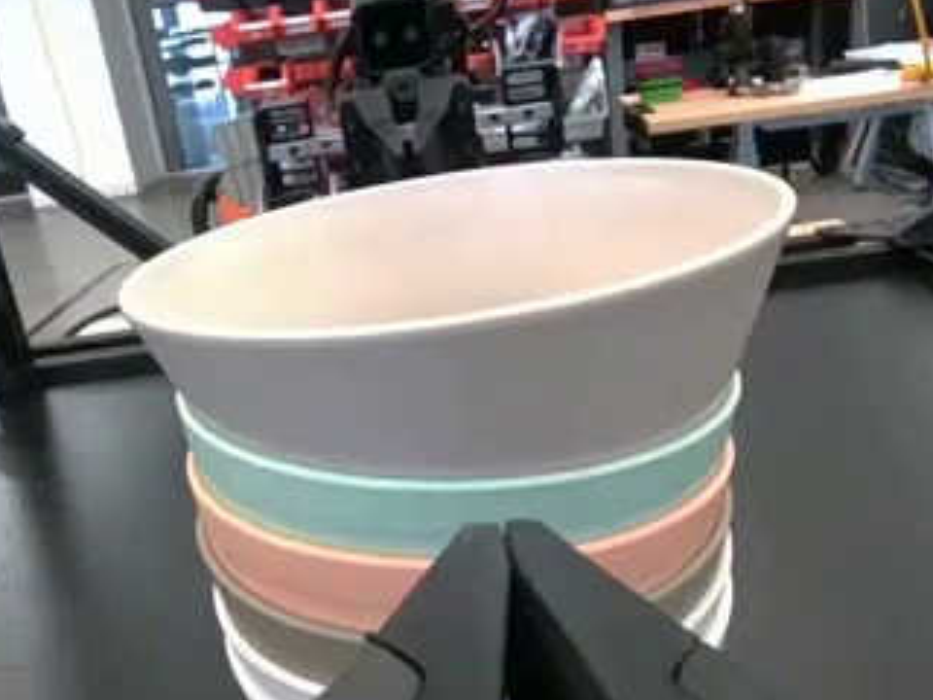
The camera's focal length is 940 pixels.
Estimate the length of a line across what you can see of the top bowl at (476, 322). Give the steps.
Real size ≈ 13.4 cm
Edges: (162, 362), (765, 291)
Apparent size = √((765 - 162)² + (362 - 291)²) = 607 px
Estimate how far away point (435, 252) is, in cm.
32.0
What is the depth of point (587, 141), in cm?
241.5
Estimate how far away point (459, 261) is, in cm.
32.1
